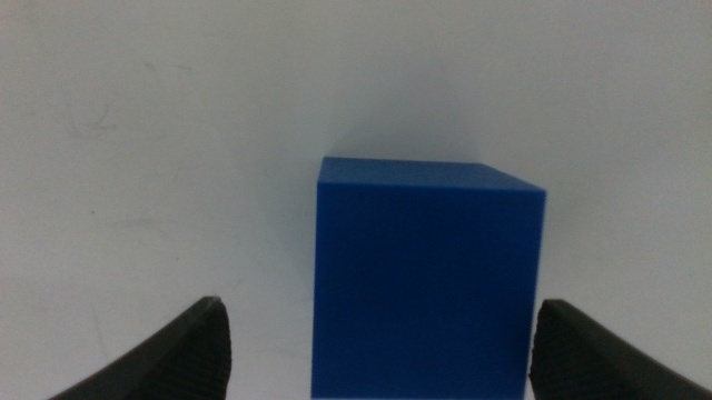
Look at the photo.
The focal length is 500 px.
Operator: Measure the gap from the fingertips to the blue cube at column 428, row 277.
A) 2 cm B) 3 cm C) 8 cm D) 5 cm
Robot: A) 2 cm
